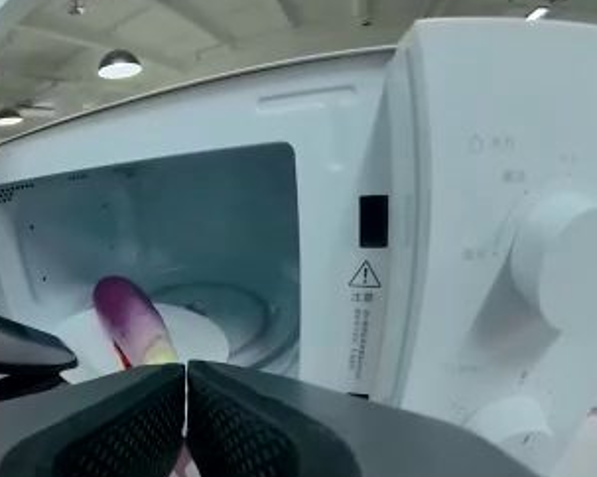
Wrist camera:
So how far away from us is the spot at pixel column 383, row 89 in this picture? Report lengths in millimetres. 118 mm
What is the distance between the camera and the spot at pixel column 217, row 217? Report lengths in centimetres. 40 cm
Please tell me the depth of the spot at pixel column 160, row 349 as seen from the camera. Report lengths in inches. 8 in
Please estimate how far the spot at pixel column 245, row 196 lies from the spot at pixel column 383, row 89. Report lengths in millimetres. 290 mm
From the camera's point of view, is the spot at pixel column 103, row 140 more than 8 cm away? yep
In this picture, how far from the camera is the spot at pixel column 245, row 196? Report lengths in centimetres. 39 cm
